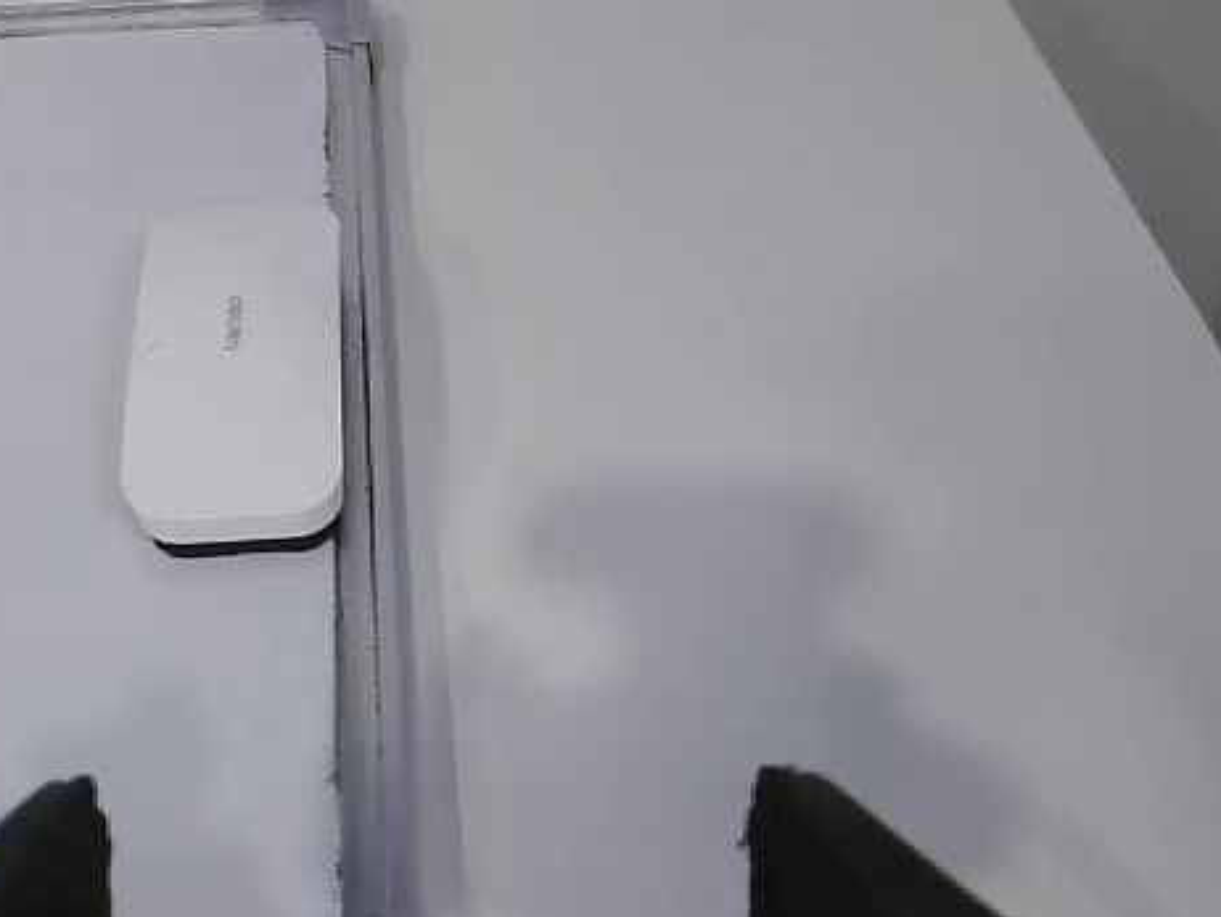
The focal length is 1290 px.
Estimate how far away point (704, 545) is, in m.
0.375
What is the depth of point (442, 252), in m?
0.452
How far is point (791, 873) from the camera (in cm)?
10.6
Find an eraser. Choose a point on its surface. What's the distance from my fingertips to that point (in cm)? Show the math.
Where the fingertips would meet: pixel (421, 858), depth ≈ 12.1 cm
Eraser: pixel (236, 379), depth ≈ 37.7 cm
Forward = object depth - fingertip depth = 37.7 - 12.1 = 25.6 cm
Right of the fingertips ≈ -5.6 cm
Down from the fingertips ≈ -8.6 cm
Straight-line distance = sqrt(forward^2 + right^2 + down^2) = sqrt(25.6^2 + (-5.6)^2 + (-8.6)^2) = 27.6 cm
